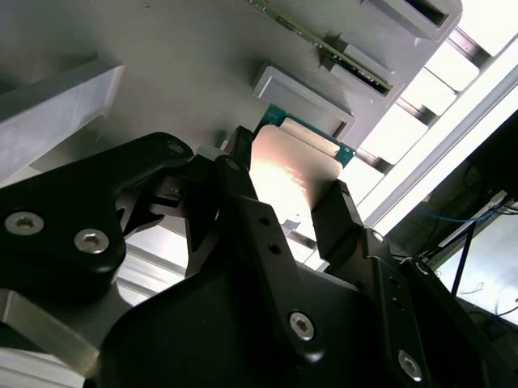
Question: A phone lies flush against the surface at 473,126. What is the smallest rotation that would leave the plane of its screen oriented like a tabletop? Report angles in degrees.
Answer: 0°

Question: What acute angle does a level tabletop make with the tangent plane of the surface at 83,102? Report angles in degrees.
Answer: 87°

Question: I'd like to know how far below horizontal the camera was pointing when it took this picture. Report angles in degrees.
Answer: 56°

